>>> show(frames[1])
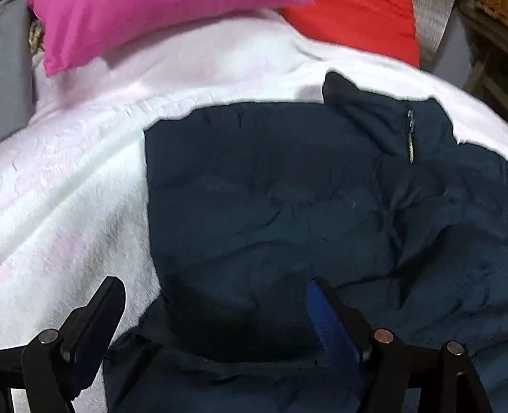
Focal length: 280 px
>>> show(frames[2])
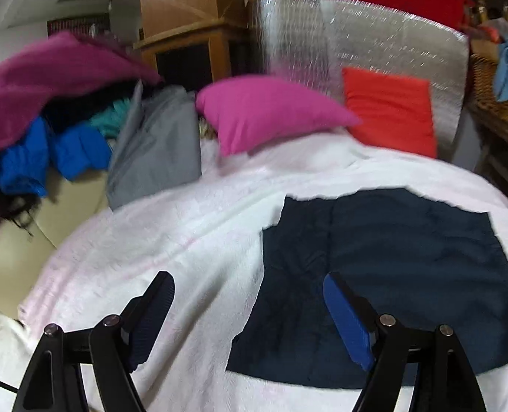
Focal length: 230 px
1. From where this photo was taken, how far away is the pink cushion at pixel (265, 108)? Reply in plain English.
Depth: 48.8 cm.
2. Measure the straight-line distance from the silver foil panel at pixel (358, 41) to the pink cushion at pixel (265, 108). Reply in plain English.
Looks like 66.4 cm.
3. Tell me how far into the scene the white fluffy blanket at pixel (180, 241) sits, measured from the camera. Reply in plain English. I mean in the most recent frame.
About 38.1 cm from the camera.
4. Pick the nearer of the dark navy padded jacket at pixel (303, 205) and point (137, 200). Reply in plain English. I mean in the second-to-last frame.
The dark navy padded jacket at pixel (303, 205) is closer.
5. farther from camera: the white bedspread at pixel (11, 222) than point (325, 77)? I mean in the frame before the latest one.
No.
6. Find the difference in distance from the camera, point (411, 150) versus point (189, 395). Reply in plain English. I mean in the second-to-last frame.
Looks like 13.0 cm.
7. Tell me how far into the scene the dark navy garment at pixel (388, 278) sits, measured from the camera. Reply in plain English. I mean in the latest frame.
The depth is 21.3 cm.
